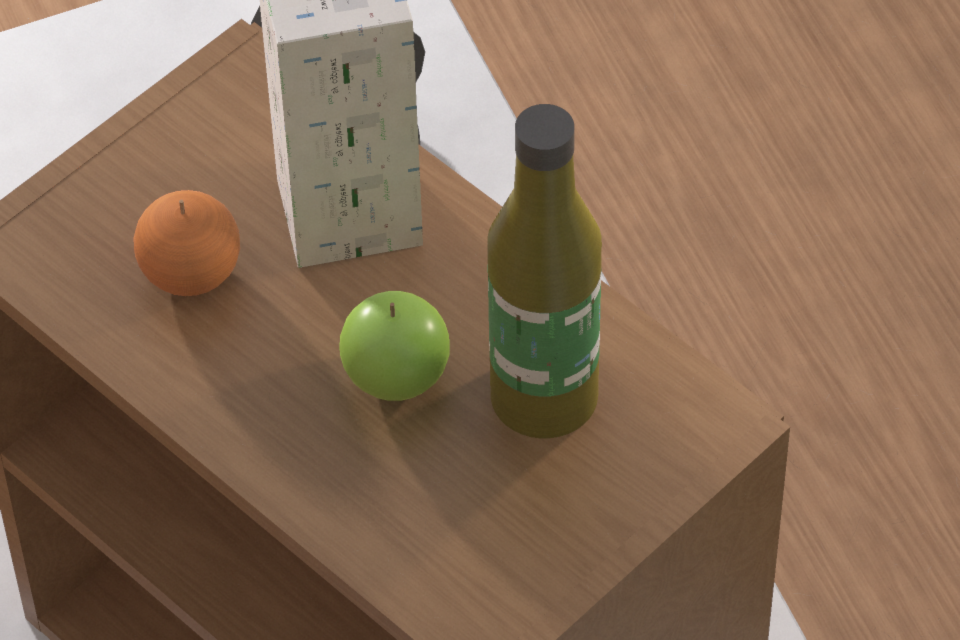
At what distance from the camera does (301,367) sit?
6.224 ft

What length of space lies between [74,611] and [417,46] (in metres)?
0.47

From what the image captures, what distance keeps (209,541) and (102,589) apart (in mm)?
234

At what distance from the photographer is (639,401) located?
6.168 feet

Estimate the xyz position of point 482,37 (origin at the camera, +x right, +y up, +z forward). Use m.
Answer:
(0.003, 0.297, 3.560)

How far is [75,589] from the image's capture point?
2274 millimetres

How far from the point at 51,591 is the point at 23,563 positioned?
0.171 ft

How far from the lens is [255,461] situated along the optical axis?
6.101 ft

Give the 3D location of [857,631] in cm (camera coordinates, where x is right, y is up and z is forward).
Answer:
(34.7, -28.7, 311.9)

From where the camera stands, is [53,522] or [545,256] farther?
[53,522]

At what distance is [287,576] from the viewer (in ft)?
6.71

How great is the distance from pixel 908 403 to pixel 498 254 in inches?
61.76

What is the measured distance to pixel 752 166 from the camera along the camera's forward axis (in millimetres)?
3451

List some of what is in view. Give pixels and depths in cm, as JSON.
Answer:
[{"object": "box", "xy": [344, 125], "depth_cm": 184.8}]

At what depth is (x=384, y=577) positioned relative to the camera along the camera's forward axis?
181.3 cm

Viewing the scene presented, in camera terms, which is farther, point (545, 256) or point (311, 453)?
point (311, 453)

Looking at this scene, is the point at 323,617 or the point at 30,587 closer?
the point at 323,617

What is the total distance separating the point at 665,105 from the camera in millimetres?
3501
